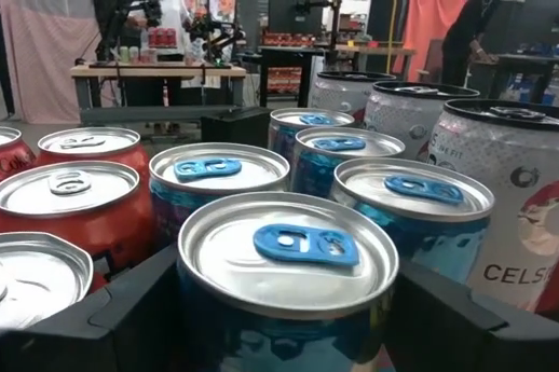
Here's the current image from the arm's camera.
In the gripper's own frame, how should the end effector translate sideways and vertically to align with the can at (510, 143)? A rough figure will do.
Move 0.08 m right and 0.03 m up.
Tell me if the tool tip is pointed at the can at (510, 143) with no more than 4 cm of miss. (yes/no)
no
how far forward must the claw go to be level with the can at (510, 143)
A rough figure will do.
Around 0.02 m to go.
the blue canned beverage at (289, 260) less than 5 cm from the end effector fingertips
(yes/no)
yes
